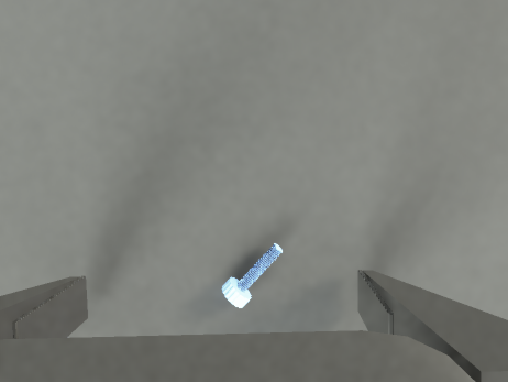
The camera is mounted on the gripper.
From the hand's current position, the spot at pixel (11, 104) is to the left.
Moving straight along its axis, the tool tip reaches the level of the spot at pixel (11, 104) after 6 millimeters.
The Euclidean distance from the gripper fingertips to the bolt is 7 millimeters.
The forward distance from the fingertips along the tool axis to the spot at pixel (295, 144) is 6 millimeters.
The off-center distance of the spot at pixel (295, 144) from the gripper centerline is 24 millimeters right.
In the end effector's own frame, reaching the spot at pixel (378, 215) takes a move of 53 millimeters right, 25 millimeters up and 5 millimeters forward.
